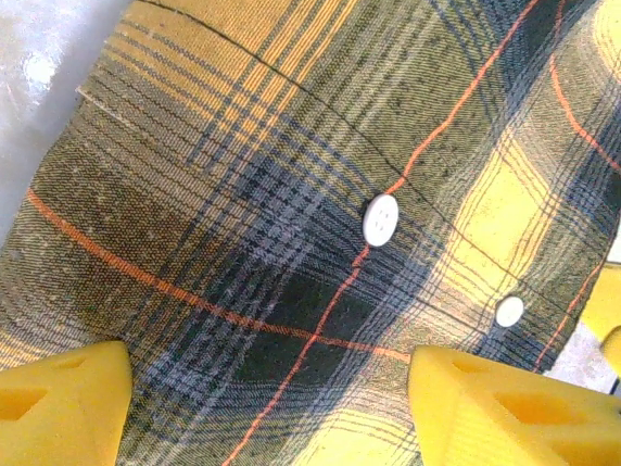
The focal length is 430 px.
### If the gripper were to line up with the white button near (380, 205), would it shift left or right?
Right.

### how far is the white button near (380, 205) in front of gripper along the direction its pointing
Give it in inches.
1.3 in.

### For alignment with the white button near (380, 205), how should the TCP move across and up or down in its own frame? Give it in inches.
Right: 1.1 in; up: 0.9 in.

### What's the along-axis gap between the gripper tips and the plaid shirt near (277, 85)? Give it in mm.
23 mm.

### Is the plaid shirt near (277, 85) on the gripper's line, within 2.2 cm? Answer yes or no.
No.

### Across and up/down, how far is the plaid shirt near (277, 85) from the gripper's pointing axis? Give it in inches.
Right: 0.1 in; up: 2.2 in.

